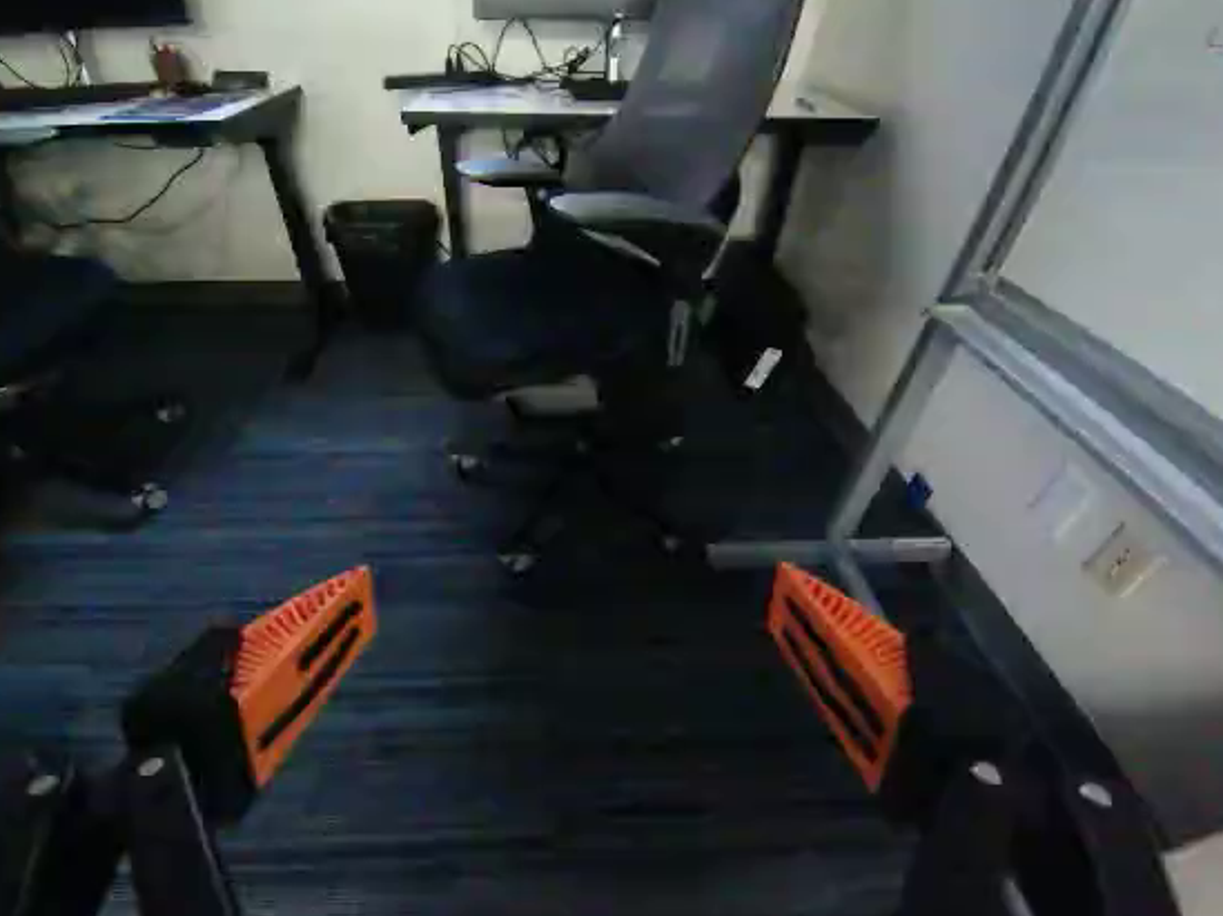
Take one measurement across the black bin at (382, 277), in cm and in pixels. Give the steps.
Physical size ~ 43.4 cm
Edge pixels: (382, 201), (382, 326)
Apparent size = 326 - 201 = 125 px
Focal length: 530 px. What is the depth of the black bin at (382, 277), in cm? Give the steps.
Distance from the camera = focal length * physical size / apparent size = 530 * 43.4 / 125 = 184.0 cm
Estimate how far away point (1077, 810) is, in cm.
9.5
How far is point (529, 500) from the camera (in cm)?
136.2
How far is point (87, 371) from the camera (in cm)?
177.5
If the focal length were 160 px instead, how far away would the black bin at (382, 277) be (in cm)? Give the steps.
Distance from the camera = focal length * physical size / apparent size = 160 * 43.4 / 125 = 55.6 cm
